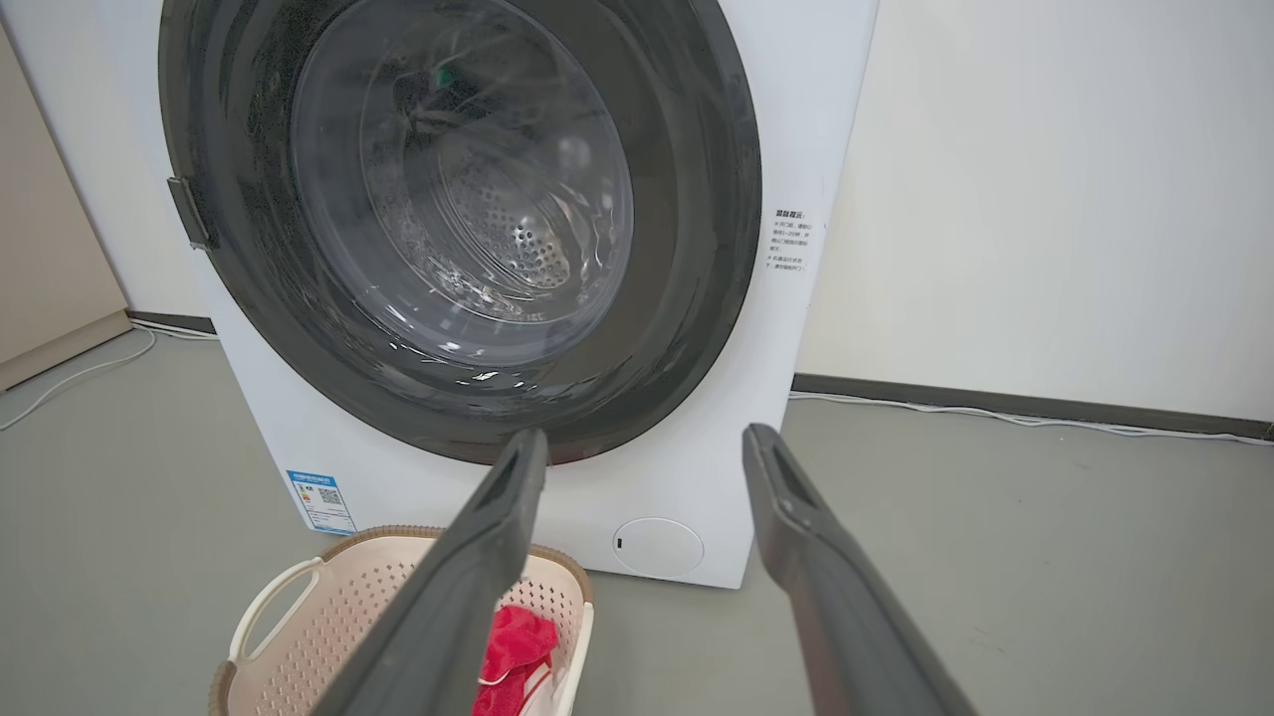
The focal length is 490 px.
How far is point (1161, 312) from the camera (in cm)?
87.9
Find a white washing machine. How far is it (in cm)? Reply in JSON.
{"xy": [502, 187], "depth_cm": 44.1}
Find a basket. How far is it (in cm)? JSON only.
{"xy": [272, 679], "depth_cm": 44.8}
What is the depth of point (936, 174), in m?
0.82
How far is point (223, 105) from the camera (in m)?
0.39
